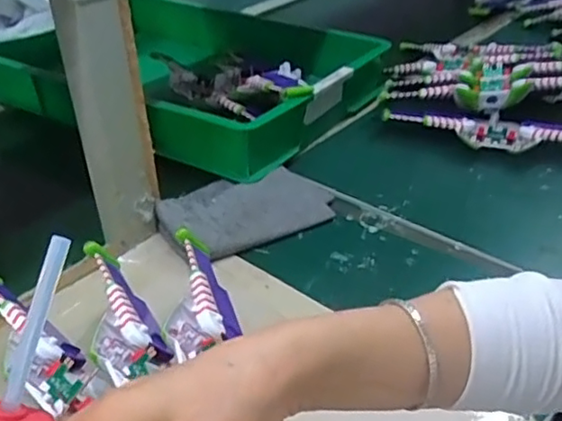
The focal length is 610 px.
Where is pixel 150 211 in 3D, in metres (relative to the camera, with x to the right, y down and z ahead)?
(-0.134, 0.001, 0.625)

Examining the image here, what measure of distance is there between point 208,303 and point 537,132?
51.0 centimetres

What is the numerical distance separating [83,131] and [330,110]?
1.172 ft

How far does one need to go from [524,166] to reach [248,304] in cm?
40.8

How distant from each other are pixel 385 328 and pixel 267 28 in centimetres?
79.3

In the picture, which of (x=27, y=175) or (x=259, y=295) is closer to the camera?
(x=259, y=295)

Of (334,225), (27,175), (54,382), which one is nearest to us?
(54,382)

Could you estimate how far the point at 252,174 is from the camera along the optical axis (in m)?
0.714

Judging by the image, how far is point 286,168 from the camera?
731mm

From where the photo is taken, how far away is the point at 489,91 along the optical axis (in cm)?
80.7

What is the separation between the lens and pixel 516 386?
0.330 metres

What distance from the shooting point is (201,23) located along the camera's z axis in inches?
42.89

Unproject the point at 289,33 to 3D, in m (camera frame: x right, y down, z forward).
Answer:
(0.014, -0.289, 0.997)

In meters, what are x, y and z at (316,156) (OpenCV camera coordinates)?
(0.045, -0.069, 0.778)

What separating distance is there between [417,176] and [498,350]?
1.447 feet

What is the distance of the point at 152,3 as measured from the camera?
44.53 inches

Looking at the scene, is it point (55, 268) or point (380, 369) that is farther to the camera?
point (380, 369)

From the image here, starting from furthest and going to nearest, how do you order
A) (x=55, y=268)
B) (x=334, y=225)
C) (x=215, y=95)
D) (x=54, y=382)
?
(x=215, y=95)
(x=334, y=225)
(x=54, y=382)
(x=55, y=268)

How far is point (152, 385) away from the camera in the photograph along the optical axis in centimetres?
27.2

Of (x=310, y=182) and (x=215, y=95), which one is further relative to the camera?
(x=215, y=95)

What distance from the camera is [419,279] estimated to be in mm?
600

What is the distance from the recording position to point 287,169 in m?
0.732

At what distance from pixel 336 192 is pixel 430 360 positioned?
0.409 metres
